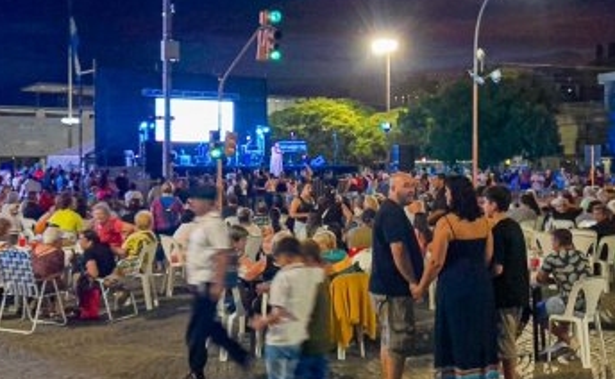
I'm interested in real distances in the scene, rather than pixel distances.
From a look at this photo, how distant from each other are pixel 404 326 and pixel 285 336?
117 centimetres

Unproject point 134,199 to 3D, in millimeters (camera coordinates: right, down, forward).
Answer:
(-3027, 171, 16379)

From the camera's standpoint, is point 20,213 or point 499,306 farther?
point 20,213

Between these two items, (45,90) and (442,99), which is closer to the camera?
(442,99)

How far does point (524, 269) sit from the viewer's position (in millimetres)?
6976

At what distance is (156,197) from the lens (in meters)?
16.0

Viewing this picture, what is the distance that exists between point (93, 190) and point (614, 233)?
11060 mm

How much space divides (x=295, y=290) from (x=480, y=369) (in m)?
1.65

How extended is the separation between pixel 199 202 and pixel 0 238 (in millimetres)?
4667

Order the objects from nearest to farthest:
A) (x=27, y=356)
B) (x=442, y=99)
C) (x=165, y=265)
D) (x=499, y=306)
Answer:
(x=499, y=306) < (x=27, y=356) < (x=165, y=265) < (x=442, y=99)

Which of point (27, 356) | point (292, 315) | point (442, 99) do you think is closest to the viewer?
point (292, 315)

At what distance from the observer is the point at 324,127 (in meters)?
69.6

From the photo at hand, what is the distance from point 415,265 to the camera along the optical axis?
6.62 m

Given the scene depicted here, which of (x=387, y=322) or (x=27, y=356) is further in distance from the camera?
(x=27, y=356)

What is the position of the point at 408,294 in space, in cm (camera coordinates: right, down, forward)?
(72, 75, 658)

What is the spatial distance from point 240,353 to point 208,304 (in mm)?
669

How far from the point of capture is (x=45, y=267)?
10478 millimetres

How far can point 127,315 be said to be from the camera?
36.7 feet

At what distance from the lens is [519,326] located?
24.1 feet

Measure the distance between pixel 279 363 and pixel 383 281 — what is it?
113cm

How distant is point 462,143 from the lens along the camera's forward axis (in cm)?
4683

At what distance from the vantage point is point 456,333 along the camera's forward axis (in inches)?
254

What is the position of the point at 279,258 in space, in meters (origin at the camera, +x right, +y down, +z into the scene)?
(-0.17, 0.44, 5.87)
